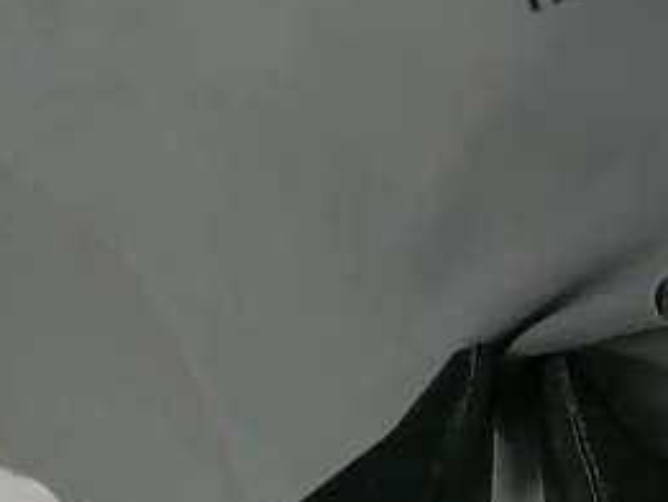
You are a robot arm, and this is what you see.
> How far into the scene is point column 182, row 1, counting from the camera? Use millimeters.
around 166 millimeters
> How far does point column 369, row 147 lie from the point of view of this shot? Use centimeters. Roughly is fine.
around 15 centimeters
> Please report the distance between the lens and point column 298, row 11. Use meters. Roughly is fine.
around 0.15 meters
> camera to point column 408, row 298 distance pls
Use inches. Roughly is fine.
around 6 inches
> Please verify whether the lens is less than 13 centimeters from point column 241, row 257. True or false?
false
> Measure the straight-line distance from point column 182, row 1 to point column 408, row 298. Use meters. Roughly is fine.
around 0.06 meters
